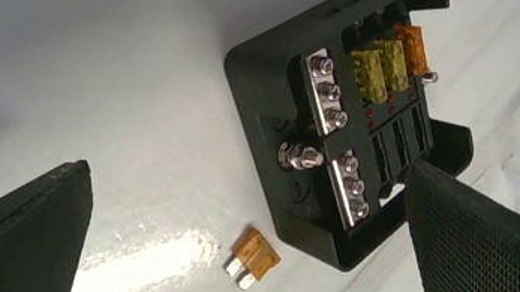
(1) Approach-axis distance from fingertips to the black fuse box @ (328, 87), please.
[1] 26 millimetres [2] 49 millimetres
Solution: [2]
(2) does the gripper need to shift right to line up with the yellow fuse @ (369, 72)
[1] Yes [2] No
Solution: [1]
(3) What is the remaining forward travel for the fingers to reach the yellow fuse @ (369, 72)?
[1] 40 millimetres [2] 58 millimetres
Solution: [2]
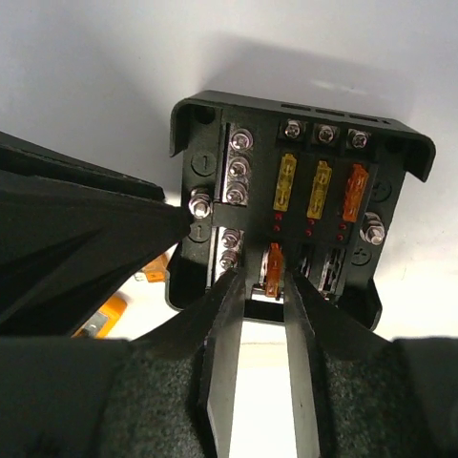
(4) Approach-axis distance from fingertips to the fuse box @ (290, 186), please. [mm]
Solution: 14 millimetres.
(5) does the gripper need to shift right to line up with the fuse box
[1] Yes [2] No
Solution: [1]
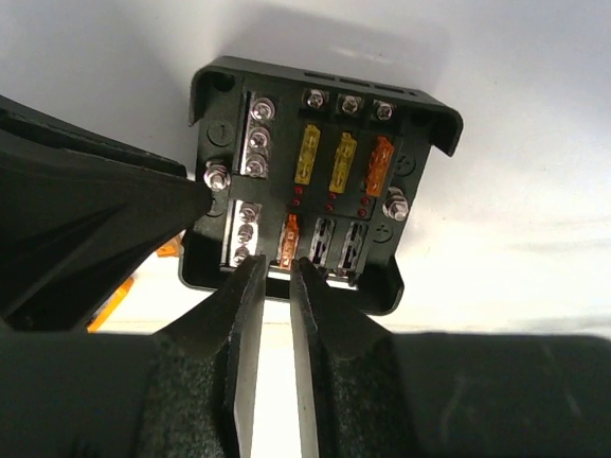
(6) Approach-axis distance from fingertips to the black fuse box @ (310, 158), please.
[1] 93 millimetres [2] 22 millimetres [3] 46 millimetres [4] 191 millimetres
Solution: [2]
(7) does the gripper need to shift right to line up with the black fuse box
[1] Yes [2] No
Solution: [1]
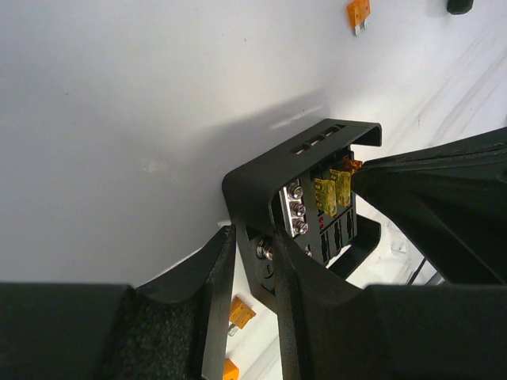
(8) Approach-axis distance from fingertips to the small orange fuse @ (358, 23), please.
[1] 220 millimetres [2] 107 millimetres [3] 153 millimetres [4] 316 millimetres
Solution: [2]
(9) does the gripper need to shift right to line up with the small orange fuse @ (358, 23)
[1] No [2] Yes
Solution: [2]
